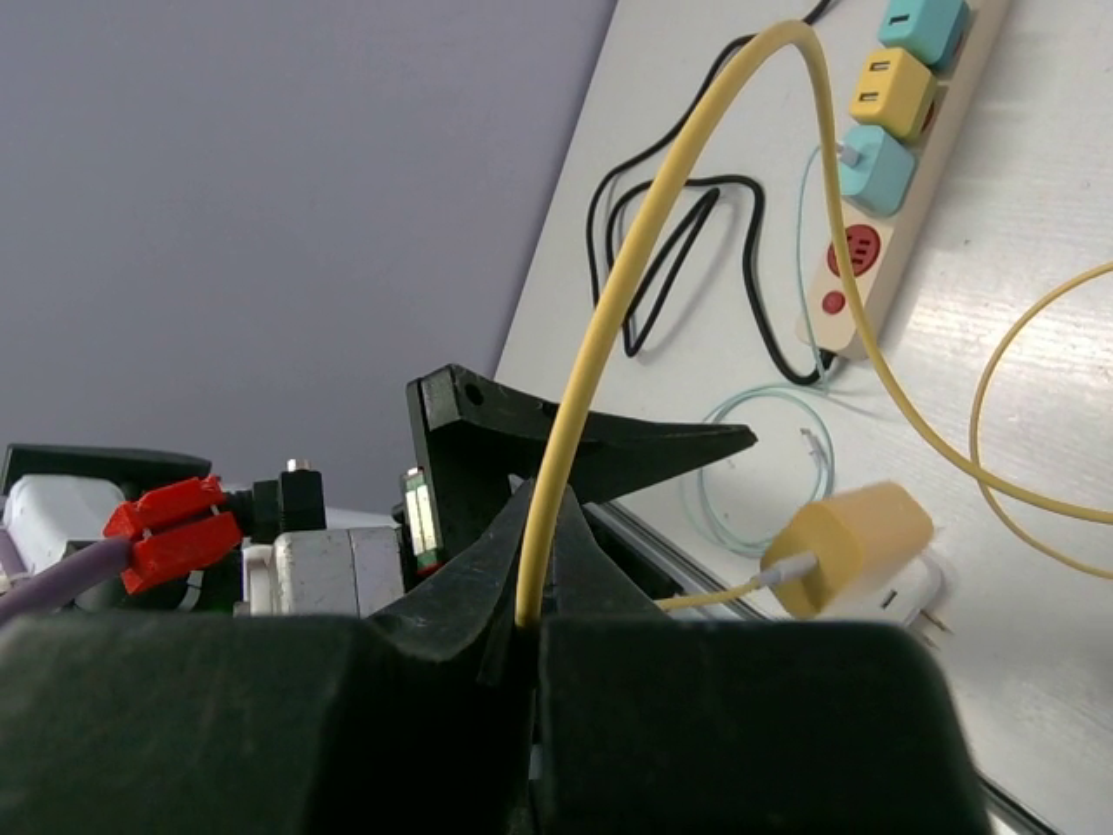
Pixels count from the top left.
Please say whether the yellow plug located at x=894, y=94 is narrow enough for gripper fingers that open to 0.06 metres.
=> yes
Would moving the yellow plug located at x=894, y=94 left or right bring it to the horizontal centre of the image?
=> left
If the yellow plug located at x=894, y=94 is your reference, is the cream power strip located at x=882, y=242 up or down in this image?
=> down
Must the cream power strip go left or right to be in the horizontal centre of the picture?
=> left
